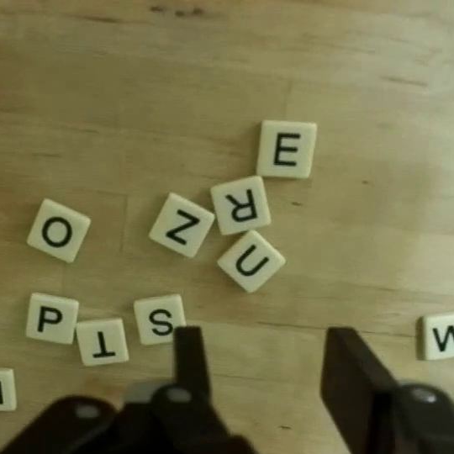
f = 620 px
> What is the depth value of the loose block (cm)? Leave out the unit.
24
> Tell me how wide the loose block is. Answer in cm. Leave out the unit.
2
